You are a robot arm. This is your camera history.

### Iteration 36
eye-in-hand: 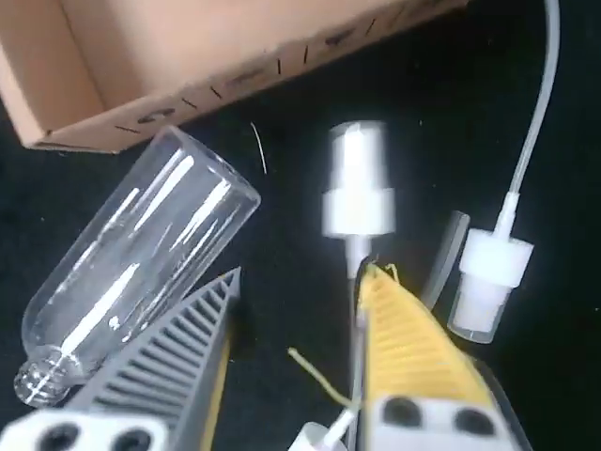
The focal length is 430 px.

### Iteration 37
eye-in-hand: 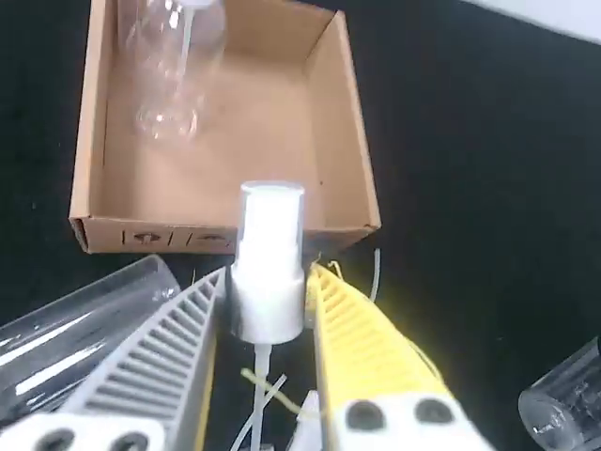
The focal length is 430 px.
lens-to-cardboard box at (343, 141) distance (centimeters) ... 28.9
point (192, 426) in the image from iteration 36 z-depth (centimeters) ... 8.3
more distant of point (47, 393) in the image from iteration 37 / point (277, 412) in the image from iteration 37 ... point (277, 412) in the image from iteration 37
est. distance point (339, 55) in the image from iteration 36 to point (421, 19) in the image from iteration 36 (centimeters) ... 3.3
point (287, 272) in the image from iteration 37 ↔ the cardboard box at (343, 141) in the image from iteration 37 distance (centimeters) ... 18.4
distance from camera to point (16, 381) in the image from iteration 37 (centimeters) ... 20.8
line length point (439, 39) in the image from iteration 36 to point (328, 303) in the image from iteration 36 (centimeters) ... 11.6
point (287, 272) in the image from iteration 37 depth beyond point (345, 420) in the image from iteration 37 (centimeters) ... 4.4
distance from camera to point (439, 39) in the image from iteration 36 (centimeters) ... 17.0
